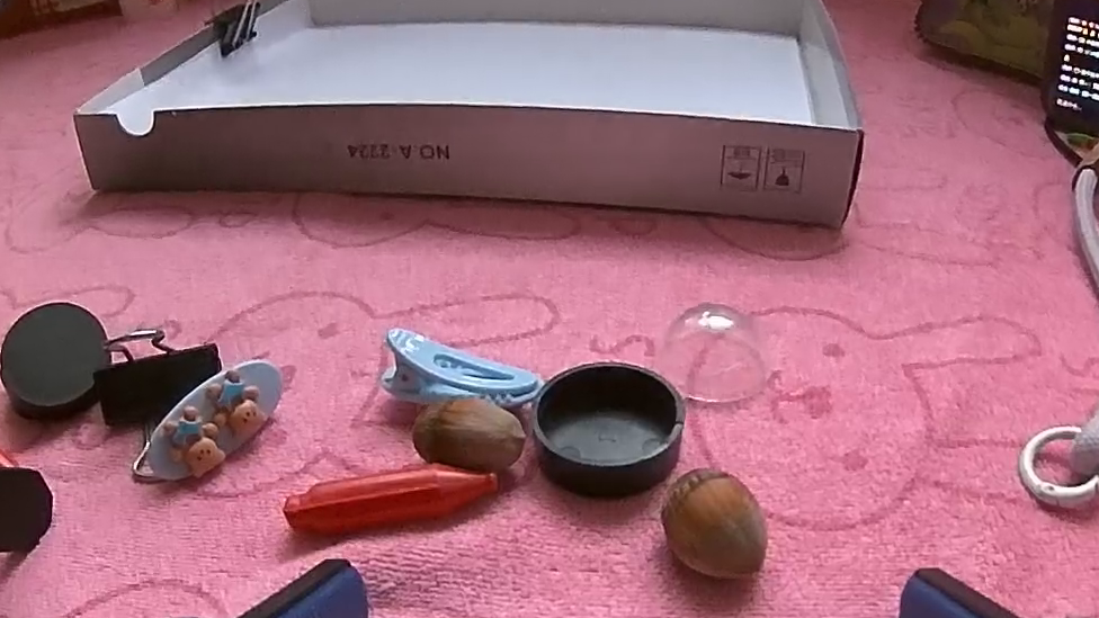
Find a binder clip and give the pixel.

(239, 20)

Locate an acorn and estimate the distance from the camera (inches).

(714, 524), 6.2 in

Find a black cap and give the pixel.

(610, 428)

Find a blue clip and give the pixel.

(458, 375)

